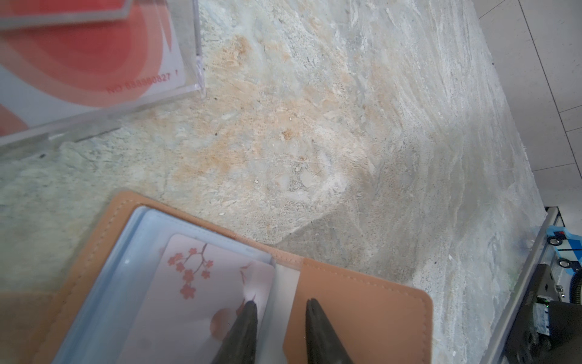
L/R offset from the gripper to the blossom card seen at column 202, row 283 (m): left 0.038
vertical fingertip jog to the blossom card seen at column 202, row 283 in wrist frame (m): up 0.009
